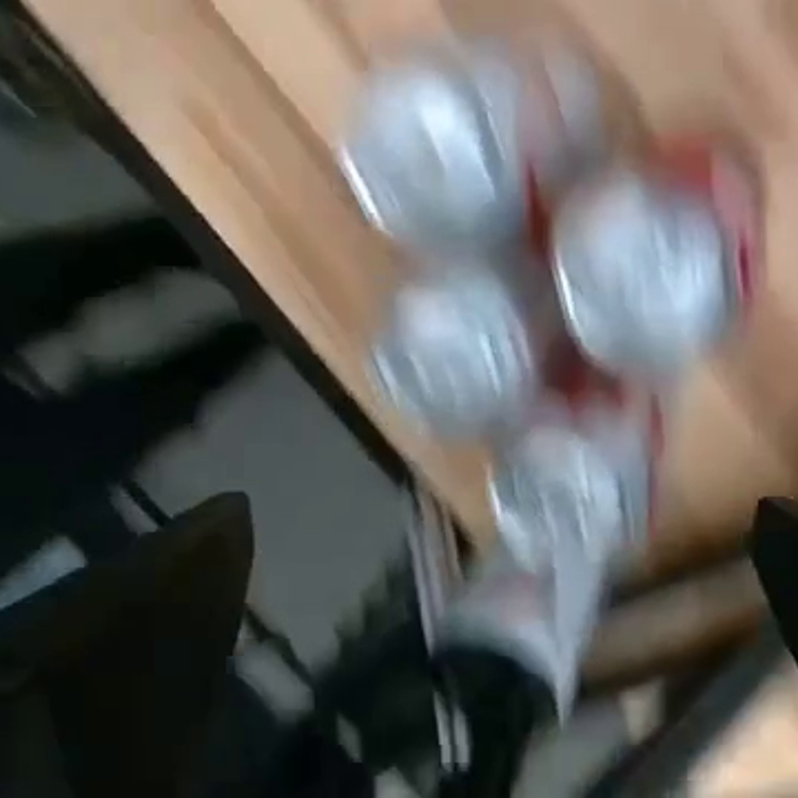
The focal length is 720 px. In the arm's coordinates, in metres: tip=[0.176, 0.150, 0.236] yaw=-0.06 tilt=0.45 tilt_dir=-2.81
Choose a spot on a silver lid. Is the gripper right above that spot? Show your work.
Silver lid: at (639, 240)
Going straight down, the gripper lands at: (665, 263)
Offset right in the picture ~ -0.008 m
Offset up in the picture ~ 0.006 m
Picture right, in the arm's axes = (cos(yaw), sin(yaw)) = (cos(-0.06), sin(-0.06)) = (0.998, -0.060)
Picture up, in the arm's axes = (-sin(yaw), cos(yaw)) = (0.060, 0.998)
Move = offset right * picture right + offset up * picture up = -0.008 * (0.998, -0.060) + 0.006 * (0.060, 0.998) = (-0.008, 0.006) m
New position = tip + move = (0.176, 0.150) + (-0.008, 0.006) = (0.168, 0.156) m
Length of the move = sqrt((-0.008)**2 + 0.006**2) = 0.010 m
Lined up (within 0.02 m)? 0.010 < 0.02, so yes
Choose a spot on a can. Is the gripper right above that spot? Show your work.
Can: at (462, 346)
Going straight down, the gripper lands at: (665, 263)
Offset right in the picture ~ -0.063 m
Offset up in the picture ~ -0.039 m
Picture right, in the arm's axes = (cos(yaw), sin(yaw)) = (cos(-0.06), sin(-0.06)) = (0.998, -0.060)
Picture up, in the arm's axes = (-sin(yaw), cos(yaw)) = (0.060, 0.998)
Move = offset right * picture right + offset up * picture up = -0.063 * (0.998, -0.060) + (-0.039) * (0.060, 0.998) = (-0.065, -0.035) m
New position = tip + move = (0.176, 0.150) + (-0.065, -0.035) = (0.111, 0.115) m
Length of the move = sqrt((-0.065)**2 + (-0.035)**2) = 0.074 m
Lined up (within 0.02 m)? 0.074 >= 0.02, so no
